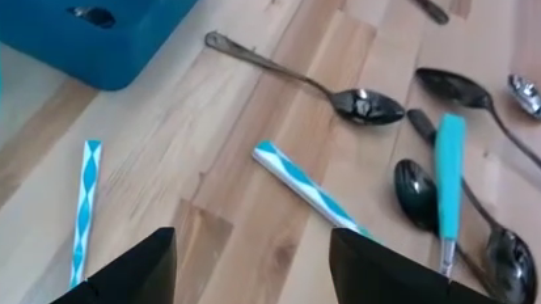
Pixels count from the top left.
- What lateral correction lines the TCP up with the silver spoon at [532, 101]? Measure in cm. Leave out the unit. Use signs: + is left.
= -27.9
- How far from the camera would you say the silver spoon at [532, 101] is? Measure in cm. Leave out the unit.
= 38.4
